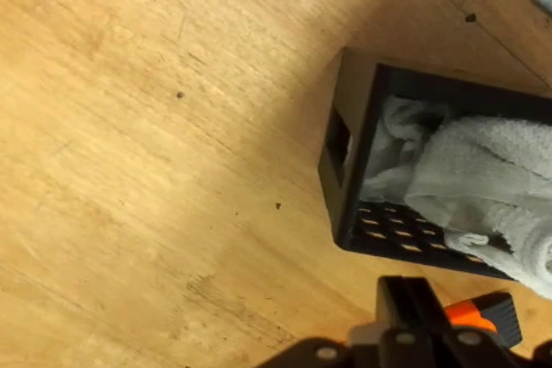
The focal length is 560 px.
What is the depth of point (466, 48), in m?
0.341
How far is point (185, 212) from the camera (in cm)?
37.3
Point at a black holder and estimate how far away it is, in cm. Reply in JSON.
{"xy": [377, 229], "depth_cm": 26.7}
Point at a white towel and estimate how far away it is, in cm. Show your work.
Location: (503, 185)
Opposite edges: (502, 270), (536, 123)
Size in the image = √((536 − 502)² + (270 − 123)²) = 151 px
Real size ≈ 6.1 cm
Distance = focal length × real size / size in the image = 560 × 6.1 / 151 = 22.6 cm
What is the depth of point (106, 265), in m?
0.385
